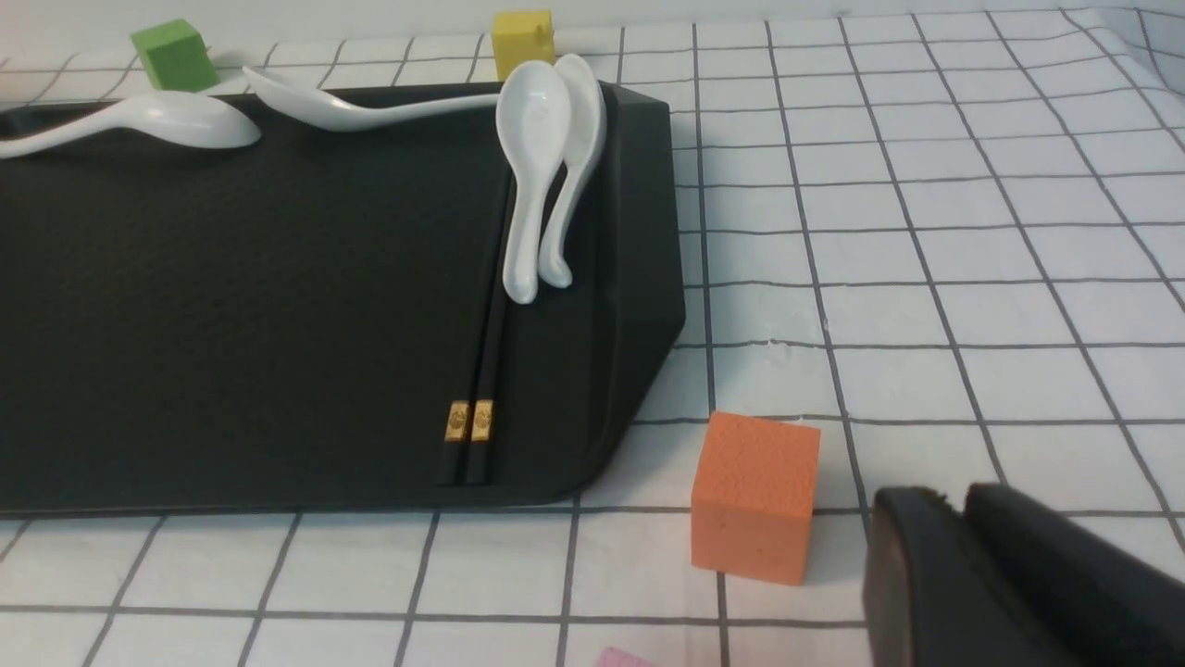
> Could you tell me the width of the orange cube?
Around 35 millimetres, I'd say.
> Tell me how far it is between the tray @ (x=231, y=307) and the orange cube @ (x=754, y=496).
approx 259 millimetres
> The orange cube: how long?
I'd put the orange cube at 50 millimetres.
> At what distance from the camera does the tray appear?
It's about 379 millimetres away.
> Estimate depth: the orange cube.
Roughly 243 millimetres from the viewpoint.
